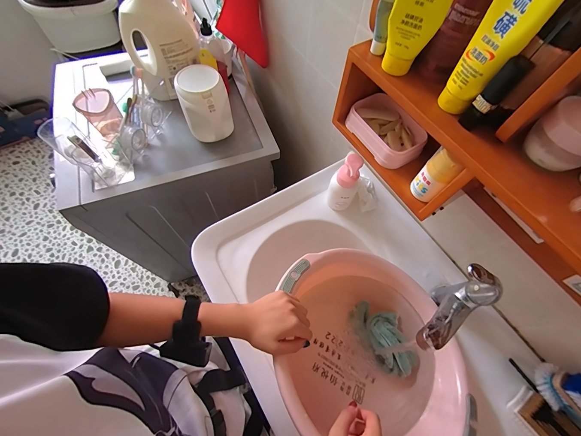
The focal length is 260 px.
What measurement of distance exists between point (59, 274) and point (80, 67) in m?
0.88

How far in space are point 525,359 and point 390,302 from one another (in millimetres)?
247

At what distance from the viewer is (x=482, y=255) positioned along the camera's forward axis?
19.52 inches

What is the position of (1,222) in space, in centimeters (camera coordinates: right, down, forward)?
(-156.1, 2.4, 141.1)

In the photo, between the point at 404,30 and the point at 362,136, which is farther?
the point at 362,136

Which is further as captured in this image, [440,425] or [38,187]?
[38,187]

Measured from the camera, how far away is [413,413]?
0.49 metres

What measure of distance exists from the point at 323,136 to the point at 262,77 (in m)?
0.33

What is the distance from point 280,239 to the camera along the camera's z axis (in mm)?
632

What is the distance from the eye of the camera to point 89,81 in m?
0.87

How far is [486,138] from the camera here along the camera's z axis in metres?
0.31

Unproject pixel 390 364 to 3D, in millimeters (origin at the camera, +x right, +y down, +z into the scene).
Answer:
(197, 290, 516)

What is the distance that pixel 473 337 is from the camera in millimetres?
545

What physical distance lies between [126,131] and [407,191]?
64.6cm

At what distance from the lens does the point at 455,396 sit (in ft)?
1.50

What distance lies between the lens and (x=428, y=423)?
17.89 inches

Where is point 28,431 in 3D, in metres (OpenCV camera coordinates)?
(-0.168, 0.137, 0.169)

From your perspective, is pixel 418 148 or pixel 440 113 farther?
pixel 418 148

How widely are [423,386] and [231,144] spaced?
2.450 ft

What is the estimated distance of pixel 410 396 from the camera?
51.2cm

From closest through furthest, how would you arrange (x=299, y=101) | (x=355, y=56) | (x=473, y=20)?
(x=473, y=20), (x=355, y=56), (x=299, y=101)

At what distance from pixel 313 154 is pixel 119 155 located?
575 millimetres

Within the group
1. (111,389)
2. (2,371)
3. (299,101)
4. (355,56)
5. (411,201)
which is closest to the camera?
(2,371)
